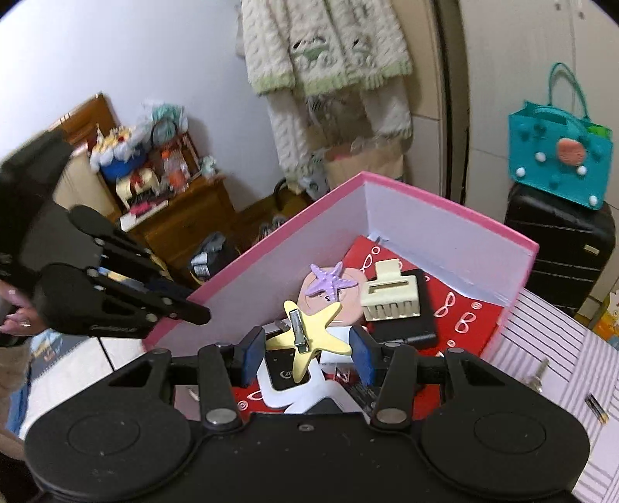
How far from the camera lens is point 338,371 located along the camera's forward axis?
250 millimetres

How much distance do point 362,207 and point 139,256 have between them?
247 mm

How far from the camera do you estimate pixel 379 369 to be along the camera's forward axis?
0.297 feet

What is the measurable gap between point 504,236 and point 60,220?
0.361m

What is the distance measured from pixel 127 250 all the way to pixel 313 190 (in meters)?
1.188

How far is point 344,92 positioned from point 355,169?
429 millimetres

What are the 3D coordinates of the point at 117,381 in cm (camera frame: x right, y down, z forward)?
(-5.3, 3.2, 6.4)

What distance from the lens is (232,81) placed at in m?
1.174

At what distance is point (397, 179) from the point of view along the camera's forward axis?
1.102 metres

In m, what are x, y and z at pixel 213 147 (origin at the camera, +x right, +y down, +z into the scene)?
(-0.466, -0.619, 1.317)

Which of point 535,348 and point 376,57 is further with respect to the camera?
point 376,57

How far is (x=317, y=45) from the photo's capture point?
2.226 ft

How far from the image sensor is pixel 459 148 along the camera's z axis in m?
1.061

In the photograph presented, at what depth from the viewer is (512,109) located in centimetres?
59.4

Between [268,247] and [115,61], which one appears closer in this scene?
[268,247]

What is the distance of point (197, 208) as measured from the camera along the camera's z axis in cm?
107.4

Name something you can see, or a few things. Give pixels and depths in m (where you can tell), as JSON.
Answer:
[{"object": "small dark stick", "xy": [596, 410]}, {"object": "key", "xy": [540, 373], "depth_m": 0.204}, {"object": "black suitcase", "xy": [557, 247]}, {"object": "yellow starfish clip", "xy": [306, 336]}, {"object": "striped cloth", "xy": [549, 348]}]

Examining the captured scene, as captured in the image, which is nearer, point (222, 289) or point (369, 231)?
point (222, 289)
